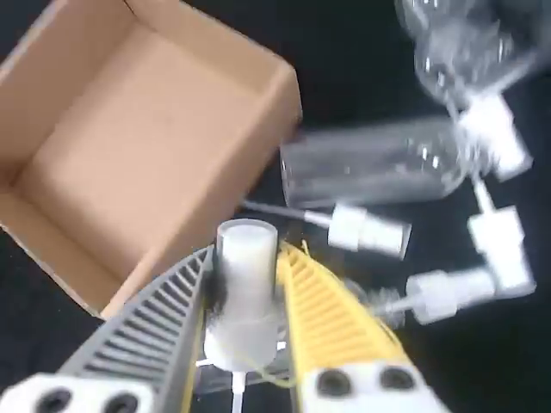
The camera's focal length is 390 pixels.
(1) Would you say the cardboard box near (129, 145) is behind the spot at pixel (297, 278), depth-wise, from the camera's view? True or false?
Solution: True.
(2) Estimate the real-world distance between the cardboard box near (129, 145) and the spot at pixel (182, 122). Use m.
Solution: 0.044 m.
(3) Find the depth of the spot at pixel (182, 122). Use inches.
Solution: 11.4 in.
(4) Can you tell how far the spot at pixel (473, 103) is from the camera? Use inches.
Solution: 9.5 in.
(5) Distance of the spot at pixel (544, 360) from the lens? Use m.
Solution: 0.200 m.
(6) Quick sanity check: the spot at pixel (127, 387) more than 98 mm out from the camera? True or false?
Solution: False.
